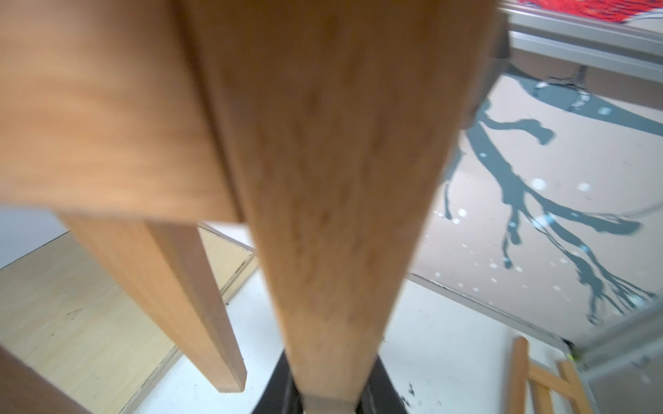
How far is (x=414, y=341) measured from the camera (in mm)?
397

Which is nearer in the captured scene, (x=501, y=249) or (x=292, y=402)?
(x=292, y=402)

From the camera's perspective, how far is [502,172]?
1.215 feet

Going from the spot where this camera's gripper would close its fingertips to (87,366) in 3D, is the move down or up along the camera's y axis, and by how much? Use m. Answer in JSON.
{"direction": "down", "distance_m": 0.133}

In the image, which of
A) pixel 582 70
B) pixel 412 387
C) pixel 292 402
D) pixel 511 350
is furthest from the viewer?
pixel 511 350

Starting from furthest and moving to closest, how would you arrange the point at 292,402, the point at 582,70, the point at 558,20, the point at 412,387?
the point at 412,387, the point at 582,70, the point at 558,20, the point at 292,402

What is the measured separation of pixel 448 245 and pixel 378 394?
46.9 centimetres

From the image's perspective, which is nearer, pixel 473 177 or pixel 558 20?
pixel 558 20

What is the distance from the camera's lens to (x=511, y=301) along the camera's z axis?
1.558 feet

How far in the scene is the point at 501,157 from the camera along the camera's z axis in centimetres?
36.1

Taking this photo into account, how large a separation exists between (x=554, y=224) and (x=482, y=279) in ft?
0.525

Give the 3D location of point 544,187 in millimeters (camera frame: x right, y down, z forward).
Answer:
(330, -25, 357)

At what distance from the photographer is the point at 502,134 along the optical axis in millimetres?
346

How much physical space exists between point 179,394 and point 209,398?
3.8cm

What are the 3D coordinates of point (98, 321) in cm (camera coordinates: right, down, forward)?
(-31.7, 14.9, 31.8)

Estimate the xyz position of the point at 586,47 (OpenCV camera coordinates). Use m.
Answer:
(0.274, -0.156, 0.247)

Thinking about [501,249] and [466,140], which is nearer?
[466,140]

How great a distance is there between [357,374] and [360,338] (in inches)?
0.52

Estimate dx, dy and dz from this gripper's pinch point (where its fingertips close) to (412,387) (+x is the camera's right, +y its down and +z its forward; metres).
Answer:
(0.124, 0.204, 0.252)

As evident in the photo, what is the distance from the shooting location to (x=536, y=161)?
345 millimetres

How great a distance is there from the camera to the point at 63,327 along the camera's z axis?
306 mm

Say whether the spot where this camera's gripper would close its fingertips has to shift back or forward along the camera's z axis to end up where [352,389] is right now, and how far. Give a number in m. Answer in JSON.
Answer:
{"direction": "back", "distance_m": 0.026}

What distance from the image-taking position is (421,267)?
20.54 inches

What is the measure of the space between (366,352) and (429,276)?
52.2 cm

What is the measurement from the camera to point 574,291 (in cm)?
41.4

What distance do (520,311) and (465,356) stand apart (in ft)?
0.615

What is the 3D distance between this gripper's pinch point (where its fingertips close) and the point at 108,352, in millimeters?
368
